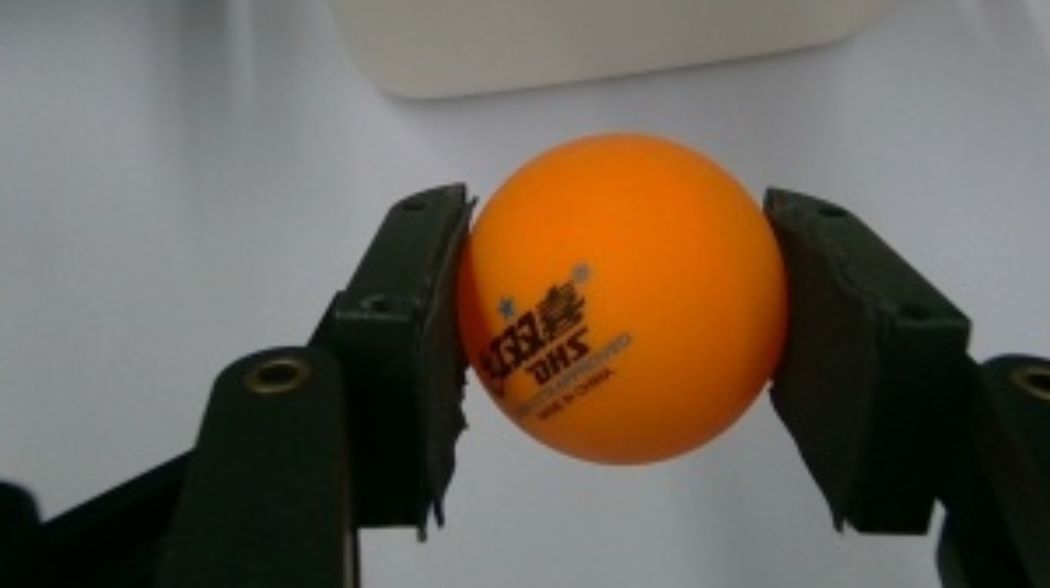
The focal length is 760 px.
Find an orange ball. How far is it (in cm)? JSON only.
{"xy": [624, 271], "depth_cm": 7.9}
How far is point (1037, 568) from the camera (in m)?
0.05
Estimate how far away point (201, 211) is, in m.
0.31
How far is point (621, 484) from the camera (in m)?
0.29
